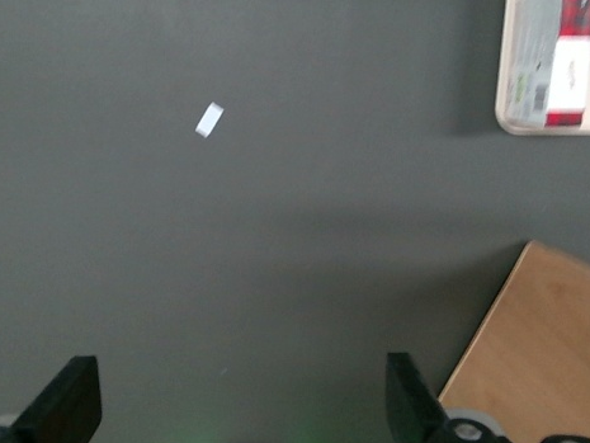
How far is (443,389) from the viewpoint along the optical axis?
0.728 m

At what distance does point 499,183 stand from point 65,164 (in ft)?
1.832

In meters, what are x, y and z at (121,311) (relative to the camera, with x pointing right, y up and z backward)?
(-0.239, -0.123, -0.672)

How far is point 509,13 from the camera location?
1.923 ft

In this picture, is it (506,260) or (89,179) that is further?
(506,260)

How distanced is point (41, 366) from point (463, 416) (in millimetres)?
720

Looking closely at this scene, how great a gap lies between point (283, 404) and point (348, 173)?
35.2cm

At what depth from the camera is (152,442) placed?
73.6 centimetres

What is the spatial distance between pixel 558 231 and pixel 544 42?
0.267 m

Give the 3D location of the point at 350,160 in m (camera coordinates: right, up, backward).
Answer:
(0.071, 0.078, -0.628)

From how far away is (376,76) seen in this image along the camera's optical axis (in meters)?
0.599

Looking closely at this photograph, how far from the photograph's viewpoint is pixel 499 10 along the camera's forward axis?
0.585m

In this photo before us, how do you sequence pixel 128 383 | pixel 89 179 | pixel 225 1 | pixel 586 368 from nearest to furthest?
pixel 586 368 < pixel 225 1 < pixel 89 179 < pixel 128 383

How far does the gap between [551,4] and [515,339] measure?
0.385m

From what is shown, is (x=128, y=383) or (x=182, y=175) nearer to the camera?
(x=182, y=175)

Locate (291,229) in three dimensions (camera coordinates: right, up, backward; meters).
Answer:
(-0.005, -0.009, -0.650)

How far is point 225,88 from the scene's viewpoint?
0.592 m

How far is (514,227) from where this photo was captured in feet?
2.189

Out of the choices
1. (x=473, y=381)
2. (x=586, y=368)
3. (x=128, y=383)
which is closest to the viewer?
(x=586, y=368)

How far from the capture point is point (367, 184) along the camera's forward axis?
2.093 ft

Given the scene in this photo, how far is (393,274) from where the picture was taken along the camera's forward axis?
2.222 feet

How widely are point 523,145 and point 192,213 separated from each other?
1.425 feet
